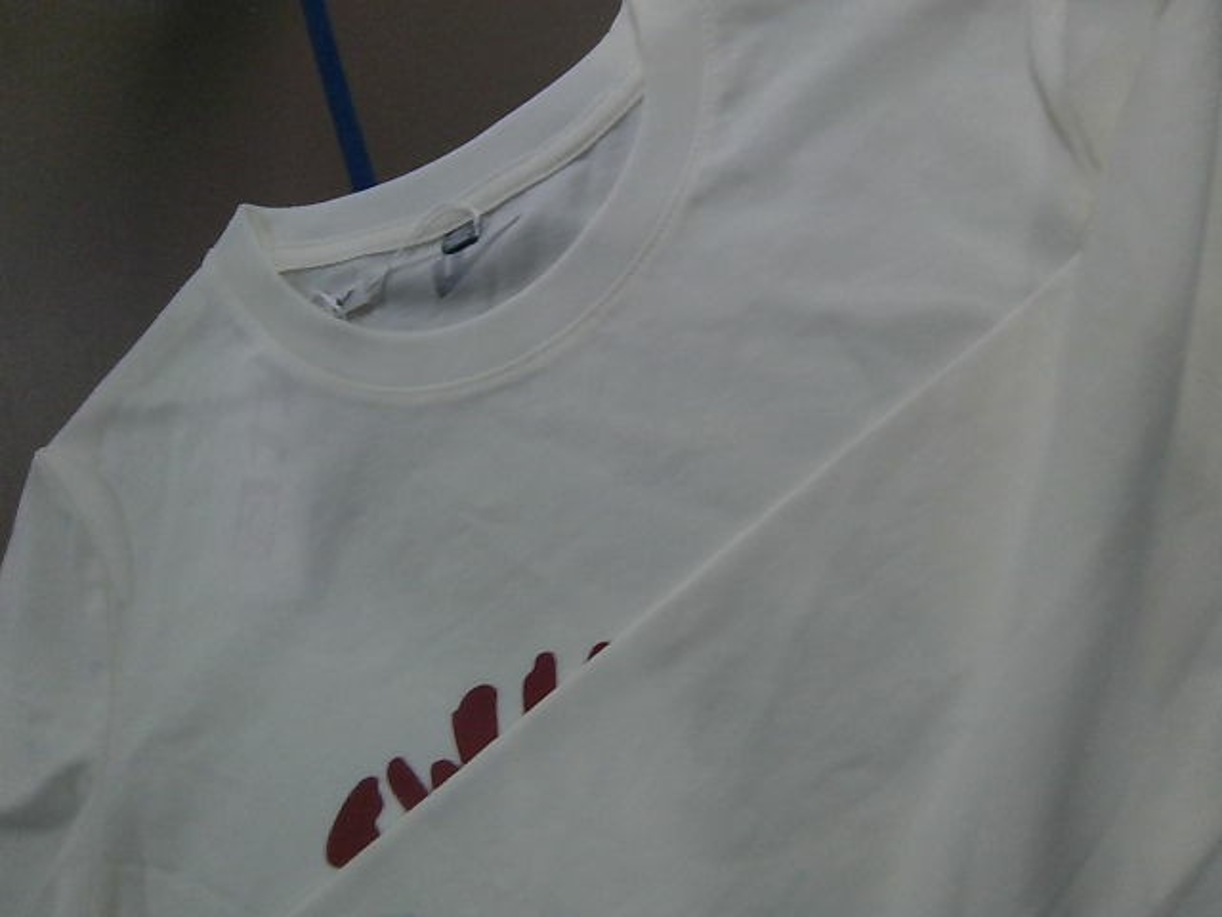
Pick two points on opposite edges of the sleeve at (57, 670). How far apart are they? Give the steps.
True size: about 16.2 cm
Opposite edges: (57, 457), (57, 875)
Apparent size = 875 - 457 = 418 px
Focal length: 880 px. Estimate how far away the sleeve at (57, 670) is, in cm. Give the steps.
Depth = focal length * true size / apparent size = 880 * 16.2 / 418 = 34.1 cm
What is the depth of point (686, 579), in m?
0.27
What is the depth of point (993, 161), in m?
0.25
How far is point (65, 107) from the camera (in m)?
0.39
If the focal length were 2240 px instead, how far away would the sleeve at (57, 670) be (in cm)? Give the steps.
Depth = focal length * true size / apparent size = 2240 * 16.2 / 418 = 86.8 cm
